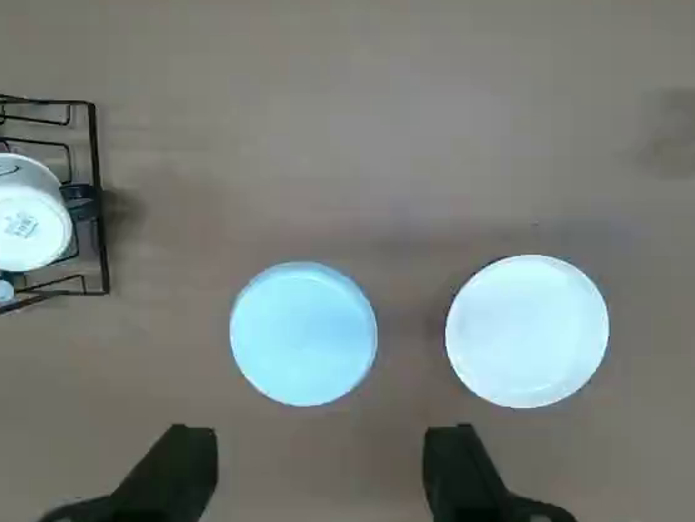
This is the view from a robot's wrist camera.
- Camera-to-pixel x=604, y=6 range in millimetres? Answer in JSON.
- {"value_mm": 507}
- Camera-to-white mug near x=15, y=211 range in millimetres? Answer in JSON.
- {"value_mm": 439}
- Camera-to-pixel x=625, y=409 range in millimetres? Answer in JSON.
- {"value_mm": 576}
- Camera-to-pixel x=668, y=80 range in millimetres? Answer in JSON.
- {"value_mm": 514}
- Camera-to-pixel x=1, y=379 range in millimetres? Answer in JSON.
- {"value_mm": 638}
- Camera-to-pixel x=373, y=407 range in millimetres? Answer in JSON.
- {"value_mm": 601}
